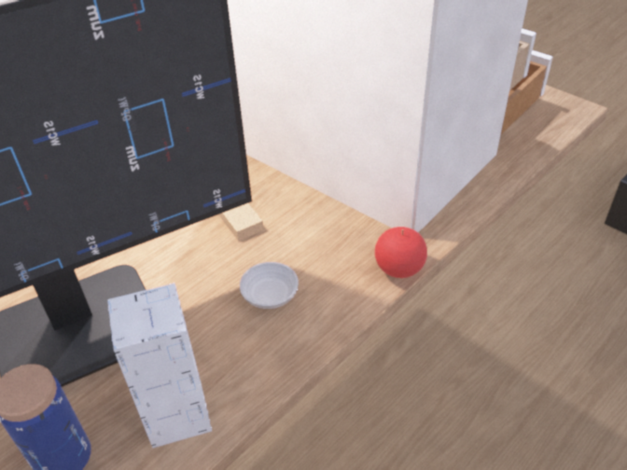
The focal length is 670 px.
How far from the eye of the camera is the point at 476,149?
1.094m

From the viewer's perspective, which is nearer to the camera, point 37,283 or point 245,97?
point 37,283

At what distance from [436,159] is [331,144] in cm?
16.5

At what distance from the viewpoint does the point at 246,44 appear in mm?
1034

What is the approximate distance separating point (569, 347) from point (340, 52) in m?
1.459

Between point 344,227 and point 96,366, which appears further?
point 344,227

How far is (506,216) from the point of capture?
2.451m

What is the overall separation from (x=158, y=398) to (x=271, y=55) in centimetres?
54.4

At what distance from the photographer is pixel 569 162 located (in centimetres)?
266.2

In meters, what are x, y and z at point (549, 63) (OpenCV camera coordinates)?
(0.432, -0.314, 1.242)

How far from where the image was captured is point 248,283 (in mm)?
968

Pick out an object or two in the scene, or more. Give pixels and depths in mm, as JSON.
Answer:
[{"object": "bowl", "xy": [269, 284], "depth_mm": 974}, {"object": "monitor", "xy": [44, 163], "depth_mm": 741}, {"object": "box", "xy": [159, 364], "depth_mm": 694}]

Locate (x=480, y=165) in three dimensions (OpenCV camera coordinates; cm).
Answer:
(28.2, -11.8, 114.2)

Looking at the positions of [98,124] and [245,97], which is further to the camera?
[245,97]

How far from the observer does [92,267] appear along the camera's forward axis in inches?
39.97

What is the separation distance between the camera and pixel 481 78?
38.62 inches

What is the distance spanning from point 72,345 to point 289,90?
0.493m

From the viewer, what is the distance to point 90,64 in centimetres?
69.8
